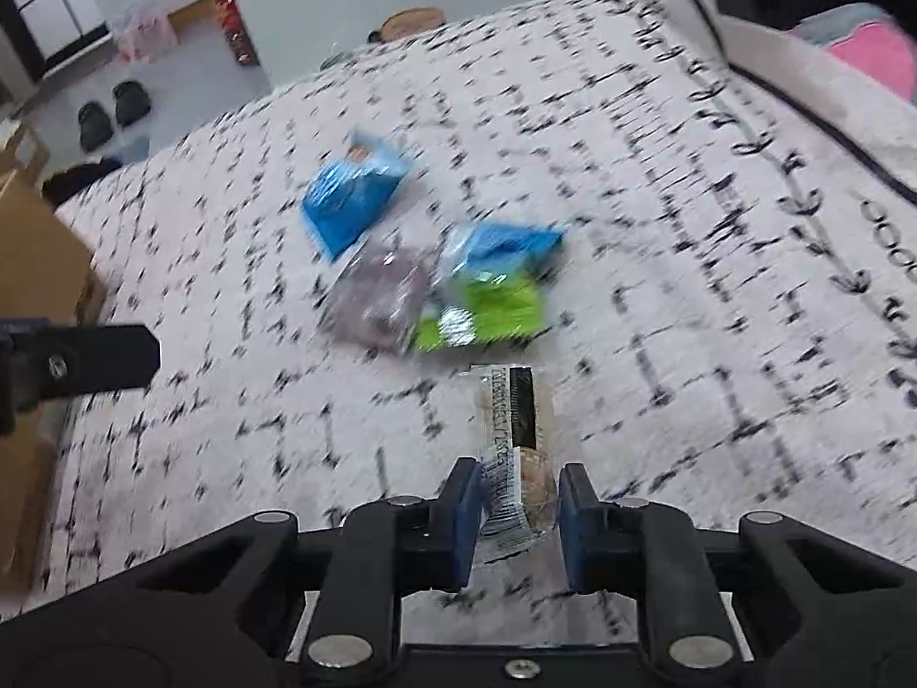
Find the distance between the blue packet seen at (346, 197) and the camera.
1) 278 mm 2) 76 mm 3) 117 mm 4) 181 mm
1
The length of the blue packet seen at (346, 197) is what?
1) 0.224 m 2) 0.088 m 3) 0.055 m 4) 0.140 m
3
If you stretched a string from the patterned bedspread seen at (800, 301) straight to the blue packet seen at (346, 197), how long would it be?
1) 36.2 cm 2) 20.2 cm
2
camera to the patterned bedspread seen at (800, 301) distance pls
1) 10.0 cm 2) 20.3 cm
2
